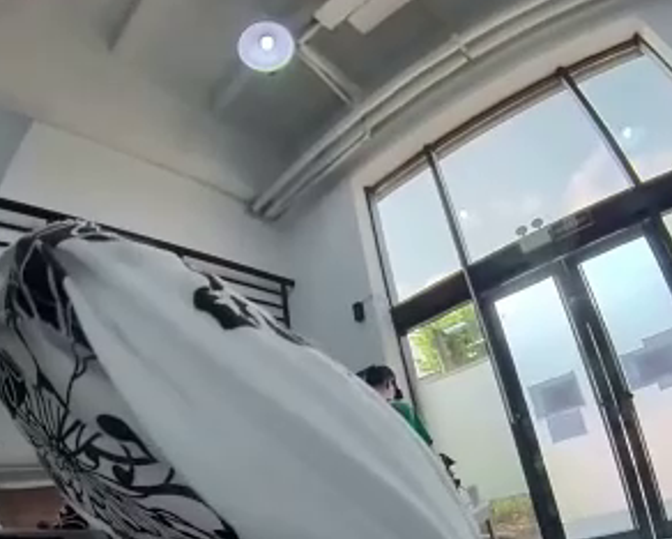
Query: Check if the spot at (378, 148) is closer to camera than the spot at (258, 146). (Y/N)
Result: Y
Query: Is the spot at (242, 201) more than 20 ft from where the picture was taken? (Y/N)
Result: N
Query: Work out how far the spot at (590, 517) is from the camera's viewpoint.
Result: 5.0 ft
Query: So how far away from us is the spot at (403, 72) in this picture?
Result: 11.2 ft
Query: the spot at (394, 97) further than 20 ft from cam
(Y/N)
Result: N
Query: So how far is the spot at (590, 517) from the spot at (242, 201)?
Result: 15.9 ft
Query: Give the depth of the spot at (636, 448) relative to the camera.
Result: 4.9 ft
